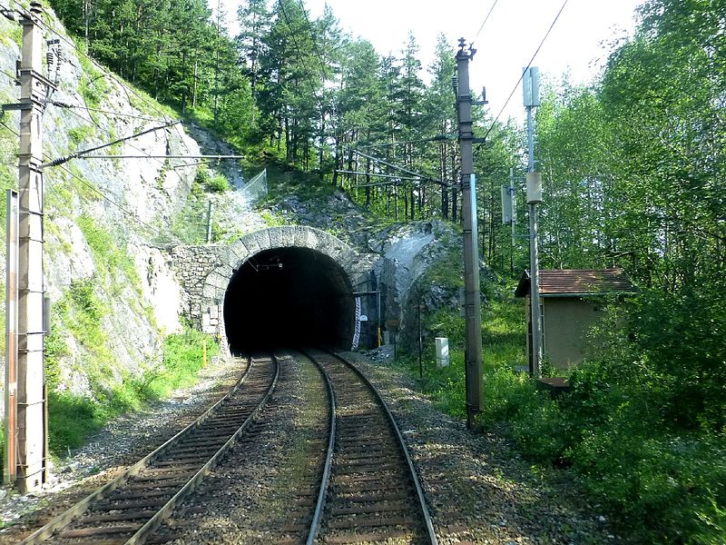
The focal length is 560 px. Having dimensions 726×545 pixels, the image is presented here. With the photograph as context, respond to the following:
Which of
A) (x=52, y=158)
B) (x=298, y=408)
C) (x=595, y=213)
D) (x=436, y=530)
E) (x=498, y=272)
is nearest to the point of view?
(x=436, y=530)

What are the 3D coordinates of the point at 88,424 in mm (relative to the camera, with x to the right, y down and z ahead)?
(-4725, 2616, 9719)

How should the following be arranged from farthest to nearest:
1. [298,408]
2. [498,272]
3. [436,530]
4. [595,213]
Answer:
[498,272] → [595,213] → [298,408] → [436,530]

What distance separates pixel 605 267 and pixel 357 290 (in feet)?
31.6

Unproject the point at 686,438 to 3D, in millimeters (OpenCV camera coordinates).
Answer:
(3608, 1847, 6297)

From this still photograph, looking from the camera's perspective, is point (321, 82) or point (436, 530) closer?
point (436, 530)

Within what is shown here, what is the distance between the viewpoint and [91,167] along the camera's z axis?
18625 millimetres

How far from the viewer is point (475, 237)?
31.8ft

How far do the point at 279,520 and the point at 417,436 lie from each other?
3815 millimetres

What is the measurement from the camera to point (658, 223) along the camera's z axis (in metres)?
9.14

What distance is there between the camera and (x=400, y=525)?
18.1 feet

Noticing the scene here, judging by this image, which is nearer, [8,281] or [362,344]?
[8,281]

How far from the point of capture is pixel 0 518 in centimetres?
600

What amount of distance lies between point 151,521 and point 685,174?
7.69 m

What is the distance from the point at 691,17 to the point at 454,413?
8.10m

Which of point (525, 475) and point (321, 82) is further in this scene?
point (321, 82)

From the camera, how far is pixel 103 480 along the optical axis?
7188mm

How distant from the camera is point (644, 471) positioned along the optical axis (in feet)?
18.4

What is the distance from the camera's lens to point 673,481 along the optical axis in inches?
203

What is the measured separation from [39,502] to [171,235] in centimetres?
1710

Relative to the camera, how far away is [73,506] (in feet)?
19.9

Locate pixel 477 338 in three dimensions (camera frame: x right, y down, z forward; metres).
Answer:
(1.96, 1.12, 9.64)

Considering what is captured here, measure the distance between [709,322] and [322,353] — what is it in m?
18.7
